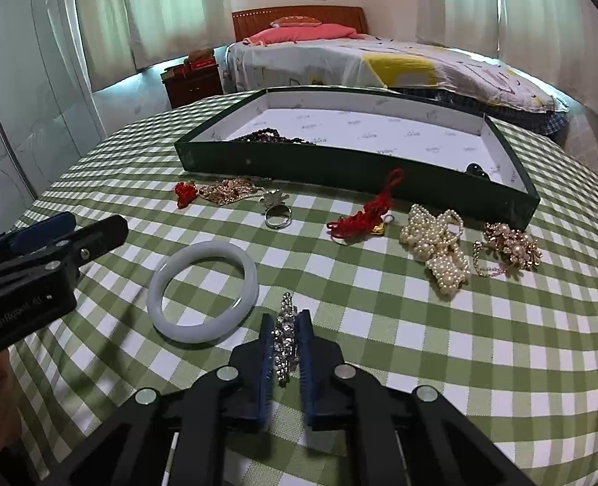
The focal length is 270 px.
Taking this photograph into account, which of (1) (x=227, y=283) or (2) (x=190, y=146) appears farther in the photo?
(2) (x=190, y=146)

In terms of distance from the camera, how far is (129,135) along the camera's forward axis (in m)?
0.441

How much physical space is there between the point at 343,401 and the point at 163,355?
0.101 meters

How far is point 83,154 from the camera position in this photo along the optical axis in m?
1.499

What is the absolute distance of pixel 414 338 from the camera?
11.7 centimetres

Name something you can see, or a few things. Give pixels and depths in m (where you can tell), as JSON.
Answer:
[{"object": "dark green tray", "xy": [523, 184]}, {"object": "silver rhinestone clip", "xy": [285, 340], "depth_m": 0.118}, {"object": "white jade bangle", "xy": [203, 291]}, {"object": "ring", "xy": [278, 219]}, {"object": "red cord charm", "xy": [363, 219]}, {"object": "gold brooch", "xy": [510, 247], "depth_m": 0.135}]

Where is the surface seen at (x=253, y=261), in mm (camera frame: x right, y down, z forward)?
(-26, 11, 153)

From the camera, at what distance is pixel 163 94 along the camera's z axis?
77.39 inches

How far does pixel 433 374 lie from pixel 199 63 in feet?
7.744

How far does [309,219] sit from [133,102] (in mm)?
2639

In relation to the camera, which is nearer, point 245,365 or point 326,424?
point 326,424

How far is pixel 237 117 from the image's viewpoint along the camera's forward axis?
323 millimetres

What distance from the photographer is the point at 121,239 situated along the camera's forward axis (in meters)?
0.129

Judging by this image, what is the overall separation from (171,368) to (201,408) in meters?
0.071

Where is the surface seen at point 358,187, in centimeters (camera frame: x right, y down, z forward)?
(4.7, -4.3, 20.2)

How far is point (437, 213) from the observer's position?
0.594 feet

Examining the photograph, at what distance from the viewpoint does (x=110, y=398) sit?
98 mm

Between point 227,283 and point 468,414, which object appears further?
point 227,283
